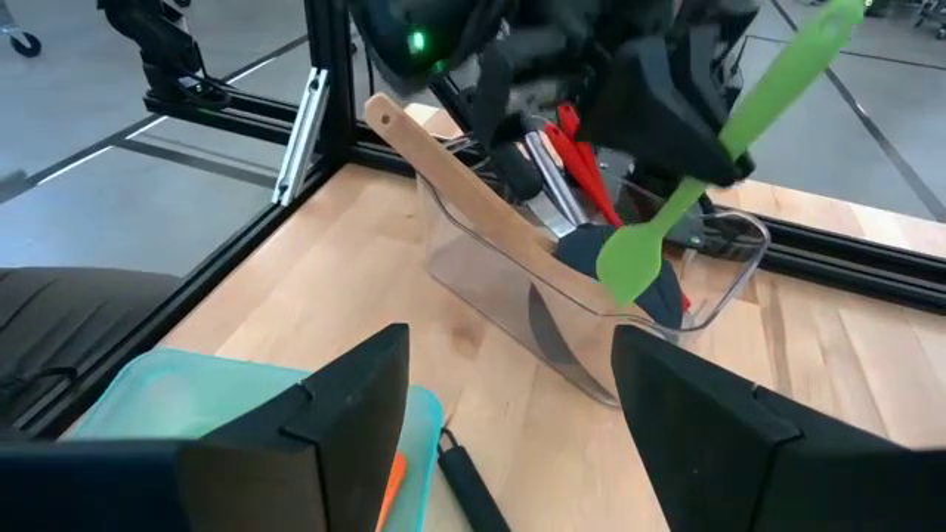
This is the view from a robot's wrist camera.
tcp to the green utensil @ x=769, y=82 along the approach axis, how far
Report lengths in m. 0.114 m
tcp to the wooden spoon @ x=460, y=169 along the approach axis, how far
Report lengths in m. 0.271 m
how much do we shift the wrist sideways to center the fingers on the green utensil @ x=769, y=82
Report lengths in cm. 11.1 cm to the right
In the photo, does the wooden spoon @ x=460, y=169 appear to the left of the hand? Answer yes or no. yes
